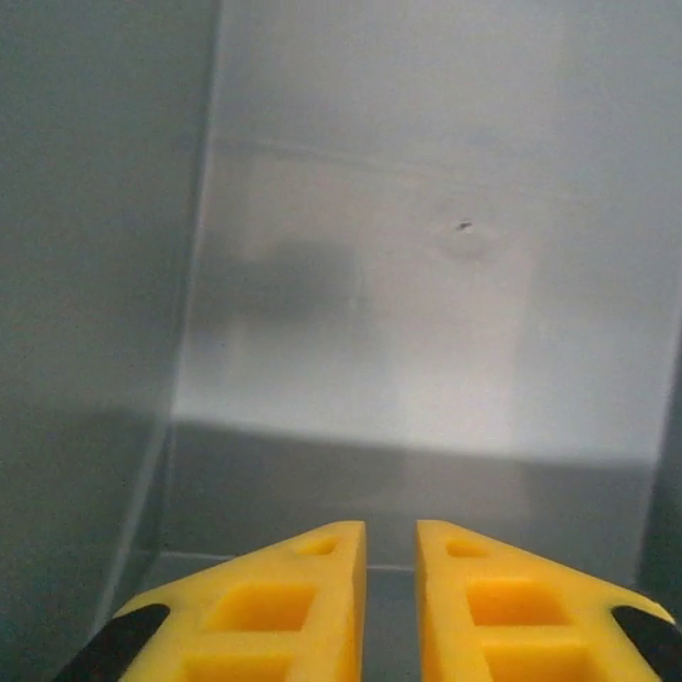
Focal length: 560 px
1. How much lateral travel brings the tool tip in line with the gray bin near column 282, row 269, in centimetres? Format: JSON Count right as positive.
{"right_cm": -2.6}
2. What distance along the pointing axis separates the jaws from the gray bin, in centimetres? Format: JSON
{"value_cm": 5.8}
